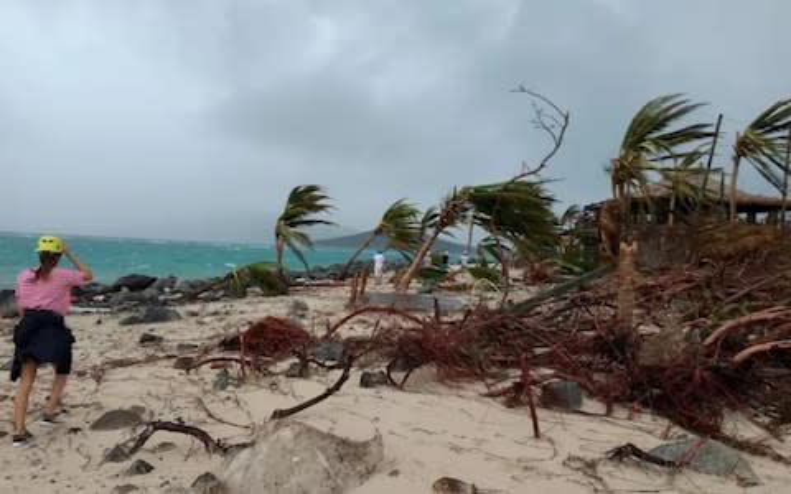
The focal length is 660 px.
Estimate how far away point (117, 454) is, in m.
2.896
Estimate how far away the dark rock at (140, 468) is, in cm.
271.9
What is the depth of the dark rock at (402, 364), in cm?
421.5
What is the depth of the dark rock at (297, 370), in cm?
429.3
